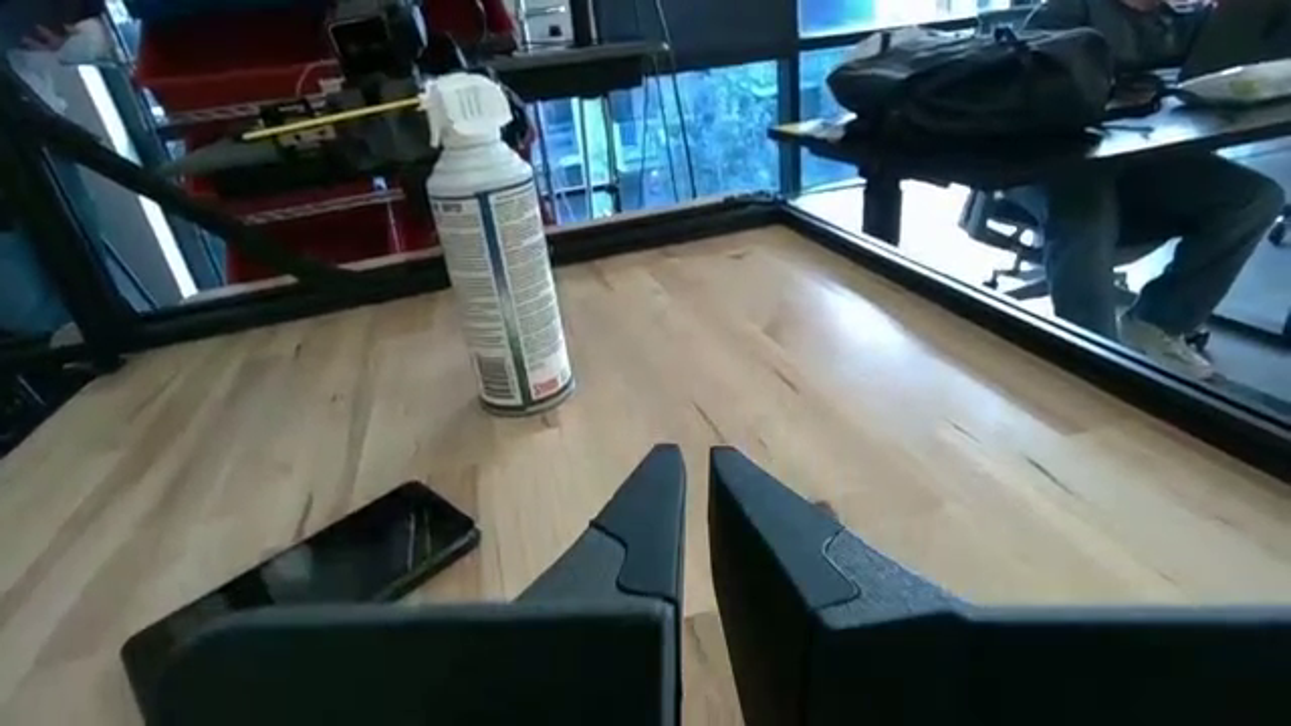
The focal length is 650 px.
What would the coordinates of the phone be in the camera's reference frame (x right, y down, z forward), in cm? (-13.5, 9.4, 32.4)
